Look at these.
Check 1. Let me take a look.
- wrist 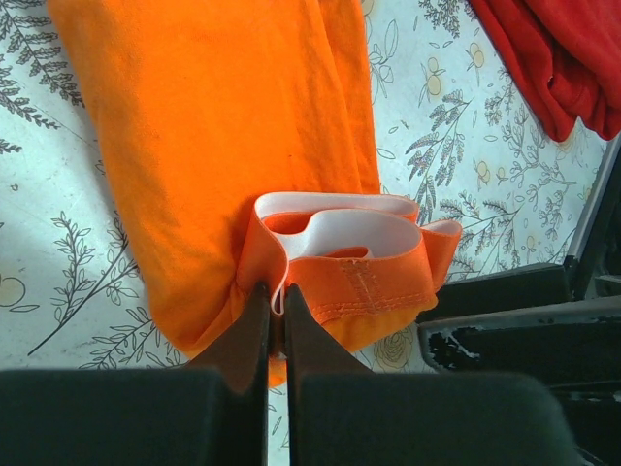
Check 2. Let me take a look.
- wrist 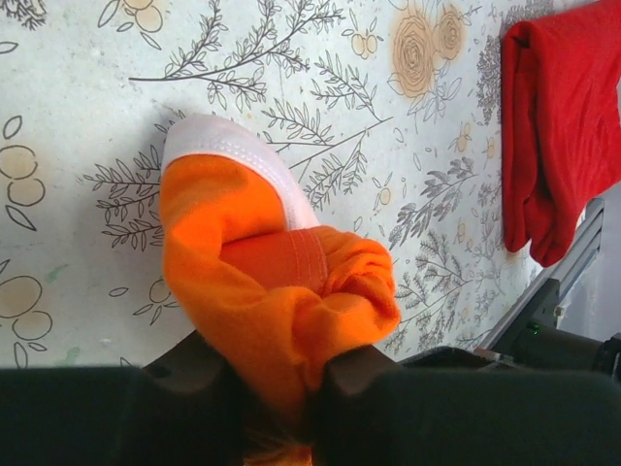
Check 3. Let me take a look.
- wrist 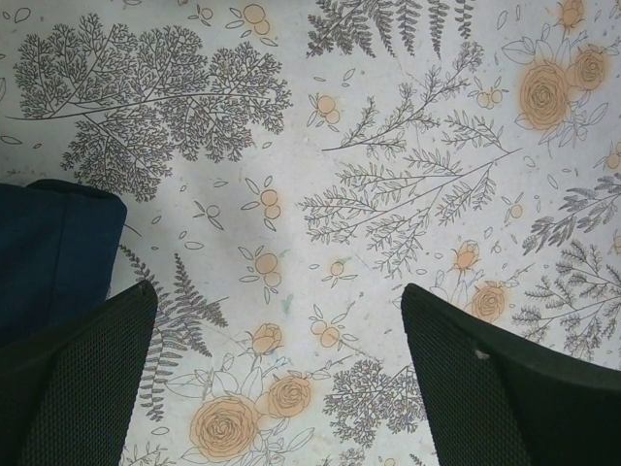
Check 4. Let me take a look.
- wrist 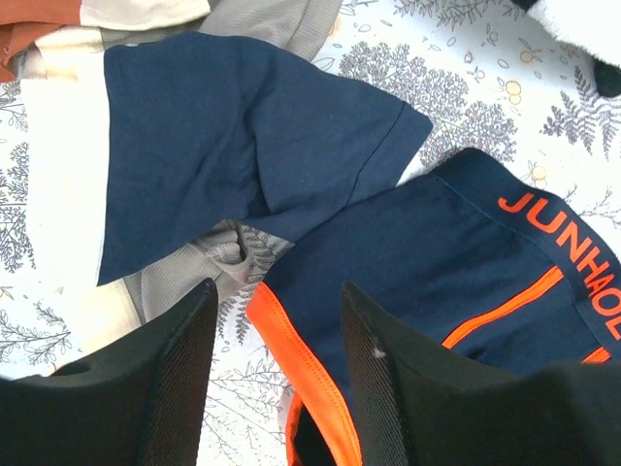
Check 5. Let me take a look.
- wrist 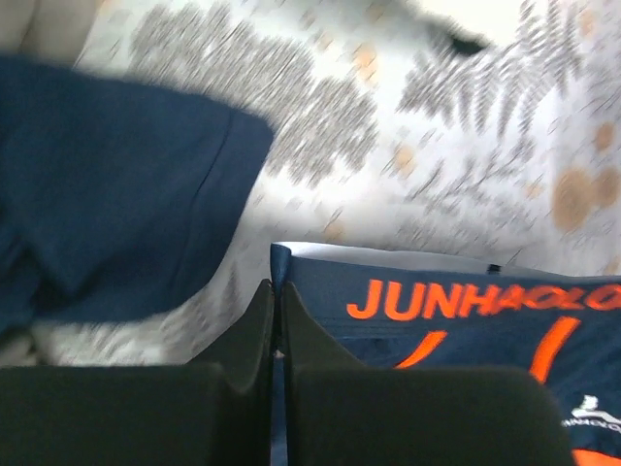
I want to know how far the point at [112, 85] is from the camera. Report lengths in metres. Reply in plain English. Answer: It's roughly 0.150 m from the lens.
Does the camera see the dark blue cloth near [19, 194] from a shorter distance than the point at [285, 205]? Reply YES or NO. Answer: YES
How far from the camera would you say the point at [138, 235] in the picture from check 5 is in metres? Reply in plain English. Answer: 0.169 m.
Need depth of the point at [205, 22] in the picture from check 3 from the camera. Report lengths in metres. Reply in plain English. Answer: Close to 0.209 m.
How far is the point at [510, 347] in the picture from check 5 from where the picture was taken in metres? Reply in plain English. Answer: Roughly 0.217 m from the viewpoint.
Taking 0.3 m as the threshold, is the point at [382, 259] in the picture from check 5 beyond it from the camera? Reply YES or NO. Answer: NO
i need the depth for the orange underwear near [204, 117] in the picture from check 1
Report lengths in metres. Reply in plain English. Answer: Its depth is about 0.141 m.
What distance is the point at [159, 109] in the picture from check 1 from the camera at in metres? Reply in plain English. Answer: The camera is 0.128 m from the point at [159, 109] in the picture from check 1.
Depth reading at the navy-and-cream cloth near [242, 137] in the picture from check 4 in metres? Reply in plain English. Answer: Somewhere near 0.235 m.
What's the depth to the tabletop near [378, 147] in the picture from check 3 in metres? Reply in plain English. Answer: 0.248 m.
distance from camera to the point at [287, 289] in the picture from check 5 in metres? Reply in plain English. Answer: About 0.134 m.
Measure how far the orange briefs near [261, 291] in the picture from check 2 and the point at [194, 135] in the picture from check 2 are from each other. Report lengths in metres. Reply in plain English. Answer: About 0.056 m, straight-line.
